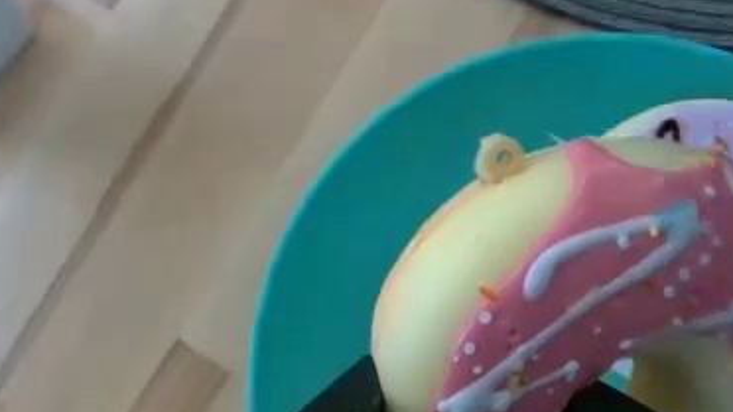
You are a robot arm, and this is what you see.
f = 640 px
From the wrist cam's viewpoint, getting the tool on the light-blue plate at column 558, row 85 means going up.
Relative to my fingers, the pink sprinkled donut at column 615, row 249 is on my right.
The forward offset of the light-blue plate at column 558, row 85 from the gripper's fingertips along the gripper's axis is 4 inches.
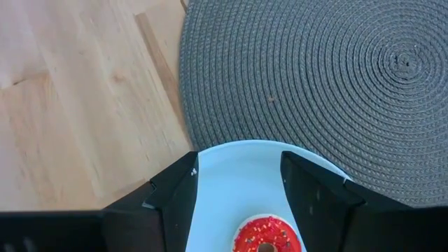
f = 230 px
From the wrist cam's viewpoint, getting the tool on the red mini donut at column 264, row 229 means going down.
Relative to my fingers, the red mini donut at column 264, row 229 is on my right.
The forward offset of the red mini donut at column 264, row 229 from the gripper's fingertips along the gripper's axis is 1 inch.
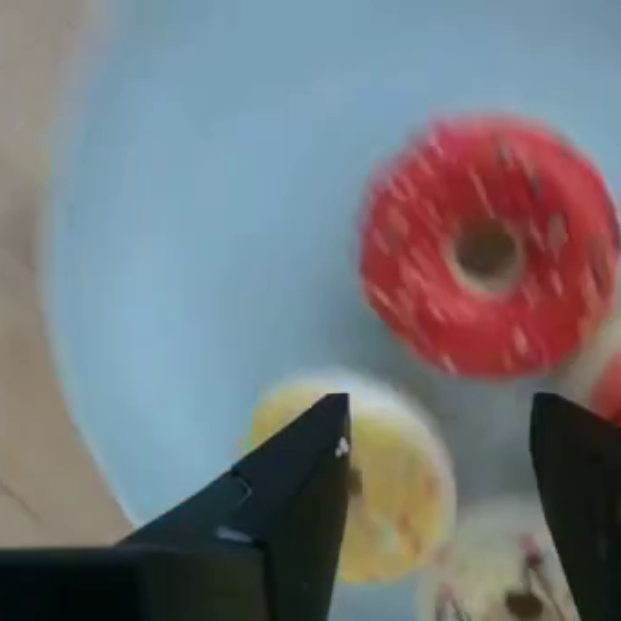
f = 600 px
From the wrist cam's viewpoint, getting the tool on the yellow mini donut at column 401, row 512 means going down.
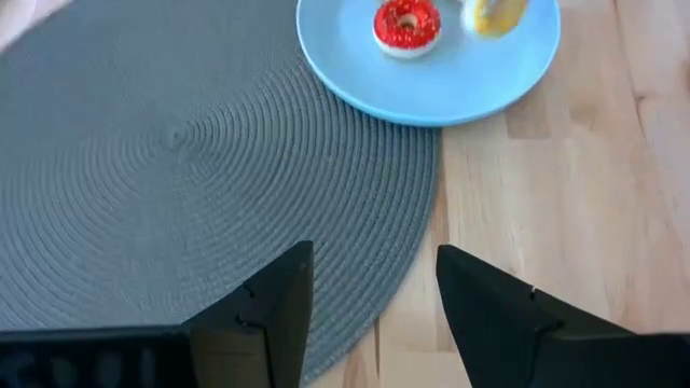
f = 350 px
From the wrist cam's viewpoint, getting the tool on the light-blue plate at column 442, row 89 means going up.
